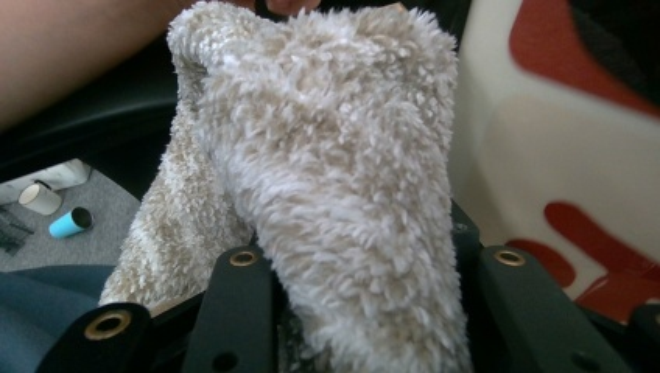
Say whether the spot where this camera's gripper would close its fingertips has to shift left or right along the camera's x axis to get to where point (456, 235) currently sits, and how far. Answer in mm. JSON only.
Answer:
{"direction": "right", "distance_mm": 21}

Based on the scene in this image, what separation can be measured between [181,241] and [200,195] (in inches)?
0.67

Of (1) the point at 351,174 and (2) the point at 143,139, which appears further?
(2) the point at 143,139

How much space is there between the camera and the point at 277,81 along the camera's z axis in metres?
0.081

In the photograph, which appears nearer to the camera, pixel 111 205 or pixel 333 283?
pixel 333 283

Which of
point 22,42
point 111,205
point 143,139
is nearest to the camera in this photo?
point 22,42

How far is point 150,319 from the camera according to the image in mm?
62

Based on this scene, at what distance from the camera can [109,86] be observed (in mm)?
233

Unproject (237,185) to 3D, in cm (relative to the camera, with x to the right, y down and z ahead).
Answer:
(-2.1, 0.0, 7.8)

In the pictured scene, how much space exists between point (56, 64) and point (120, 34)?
1.77 inches

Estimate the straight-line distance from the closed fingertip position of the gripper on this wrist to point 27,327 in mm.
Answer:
199

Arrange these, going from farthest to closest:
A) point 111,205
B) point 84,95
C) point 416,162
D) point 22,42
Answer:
point 111,205
point 84,95
point 22,42
point 416,162

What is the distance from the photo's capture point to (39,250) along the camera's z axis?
48.08 inches

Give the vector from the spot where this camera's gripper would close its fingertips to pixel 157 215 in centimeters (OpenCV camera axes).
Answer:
(-7.0, 0.4, 0.9)

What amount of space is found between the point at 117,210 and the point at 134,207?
6.9 cm

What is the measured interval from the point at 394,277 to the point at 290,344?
0.082 ft

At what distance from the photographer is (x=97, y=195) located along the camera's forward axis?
129.1cm

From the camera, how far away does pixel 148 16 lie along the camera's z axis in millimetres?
215

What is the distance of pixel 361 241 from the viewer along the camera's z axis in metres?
0.067

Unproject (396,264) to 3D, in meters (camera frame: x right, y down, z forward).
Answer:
(0.013, 0.015, 0.065)

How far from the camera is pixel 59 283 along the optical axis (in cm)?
24.8

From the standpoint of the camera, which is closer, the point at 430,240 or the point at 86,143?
the point at 430,240

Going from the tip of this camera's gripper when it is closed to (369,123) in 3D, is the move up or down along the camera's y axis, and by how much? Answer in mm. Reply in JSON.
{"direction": "up", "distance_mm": 21}

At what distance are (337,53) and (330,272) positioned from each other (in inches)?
2.01

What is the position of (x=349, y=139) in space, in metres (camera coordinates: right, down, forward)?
(0.004, -0.010, 0.075)

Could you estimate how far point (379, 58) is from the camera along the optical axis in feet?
0.262
